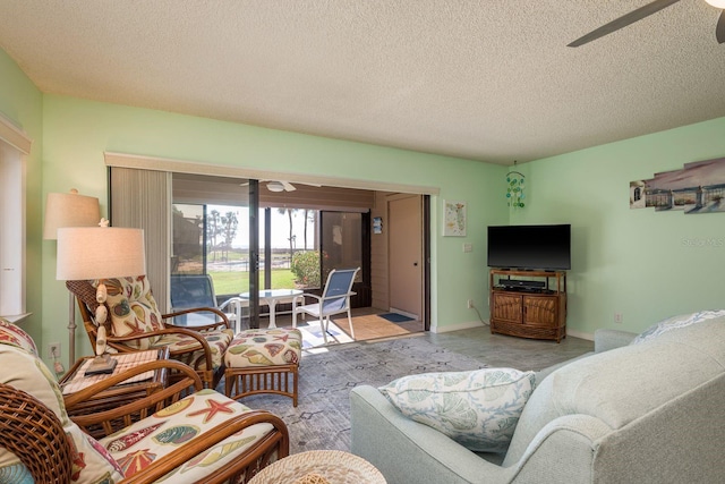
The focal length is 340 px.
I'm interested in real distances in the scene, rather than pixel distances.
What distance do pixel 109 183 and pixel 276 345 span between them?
79.6 inches

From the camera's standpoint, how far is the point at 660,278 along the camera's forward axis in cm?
372

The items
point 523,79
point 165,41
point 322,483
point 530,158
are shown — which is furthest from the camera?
point 530,158

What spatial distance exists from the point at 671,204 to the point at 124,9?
493 centimetres

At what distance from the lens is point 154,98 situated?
2832 millimetres

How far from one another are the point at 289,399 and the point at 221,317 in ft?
3.61

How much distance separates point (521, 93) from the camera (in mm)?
2748

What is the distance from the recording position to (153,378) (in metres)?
1.73

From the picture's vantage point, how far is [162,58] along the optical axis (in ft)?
7.33

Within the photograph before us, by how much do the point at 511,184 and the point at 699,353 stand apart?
182 inches

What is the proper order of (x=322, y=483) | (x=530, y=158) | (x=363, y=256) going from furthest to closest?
(x=363, y=256) → (x=530, y=158) → (x=322, y=483)

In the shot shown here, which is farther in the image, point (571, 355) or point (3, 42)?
point (571, 355)

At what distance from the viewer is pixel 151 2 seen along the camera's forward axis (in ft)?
5.69

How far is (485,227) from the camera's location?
16.7 feet

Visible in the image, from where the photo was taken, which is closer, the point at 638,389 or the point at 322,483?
the point at 638,389

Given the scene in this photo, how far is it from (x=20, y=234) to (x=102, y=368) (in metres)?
1.44

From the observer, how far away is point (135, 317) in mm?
2385

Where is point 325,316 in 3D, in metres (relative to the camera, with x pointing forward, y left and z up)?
(4.48, 0.48, -0.97)

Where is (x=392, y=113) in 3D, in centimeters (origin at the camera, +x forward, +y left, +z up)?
(319, -28, 118)

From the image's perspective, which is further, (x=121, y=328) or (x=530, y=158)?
(x=530, y=158)

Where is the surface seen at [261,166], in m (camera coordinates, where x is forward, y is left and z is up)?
(3.56, 1.05, 0.78)

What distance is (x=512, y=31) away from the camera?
6.41ft

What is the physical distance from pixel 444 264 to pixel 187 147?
3.38m
